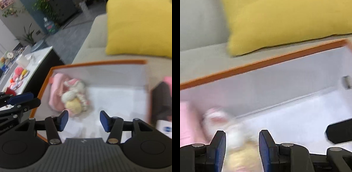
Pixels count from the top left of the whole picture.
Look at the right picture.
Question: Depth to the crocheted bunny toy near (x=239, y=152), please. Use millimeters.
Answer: Roughly 268 mm.

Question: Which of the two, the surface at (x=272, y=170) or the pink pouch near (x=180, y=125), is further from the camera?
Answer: The pink pouch near (x=180, y=125).

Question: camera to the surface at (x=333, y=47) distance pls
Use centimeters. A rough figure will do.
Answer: Roughly 32 cm.

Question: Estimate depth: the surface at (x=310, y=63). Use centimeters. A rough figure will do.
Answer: Roughly 33 cm.

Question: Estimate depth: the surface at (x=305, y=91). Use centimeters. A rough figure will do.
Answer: Roughly 38 cm.

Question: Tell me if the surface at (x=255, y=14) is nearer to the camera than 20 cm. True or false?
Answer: False.

